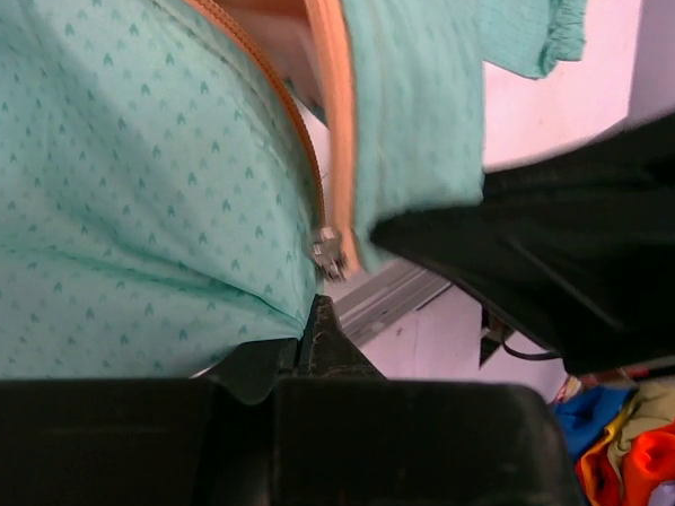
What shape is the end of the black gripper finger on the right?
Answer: Tapered to a blunt point
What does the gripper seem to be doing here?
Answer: It seems to be working on the zipper of a fabric item.
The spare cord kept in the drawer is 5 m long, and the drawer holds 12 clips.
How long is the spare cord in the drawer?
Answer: The spare cord is 5 m long.
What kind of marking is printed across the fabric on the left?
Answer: It has small, darker arrow-like marks repeated all over it.
Could you figure out which of the blurred black mass at pixel [559, 263] and pixel [672, 5] is farther away? Reply in plain English.
Answer: Farther: pixel [672, 5]
